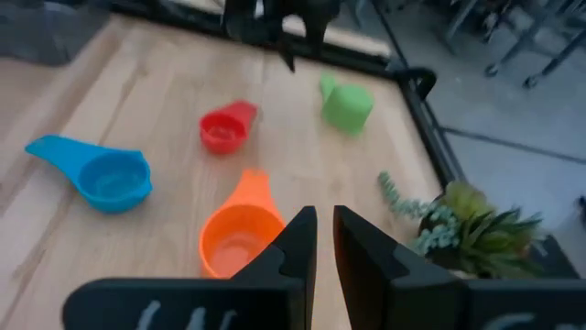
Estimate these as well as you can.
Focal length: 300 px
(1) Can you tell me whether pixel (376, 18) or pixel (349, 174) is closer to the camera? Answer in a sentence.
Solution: Pretty sure it's pixel (349, 174).
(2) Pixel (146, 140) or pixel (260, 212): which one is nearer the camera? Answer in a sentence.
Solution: That's pixel (260, 212).
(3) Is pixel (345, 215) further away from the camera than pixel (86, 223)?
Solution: no
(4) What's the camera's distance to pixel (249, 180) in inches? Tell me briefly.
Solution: 12.4 inches from the camera.
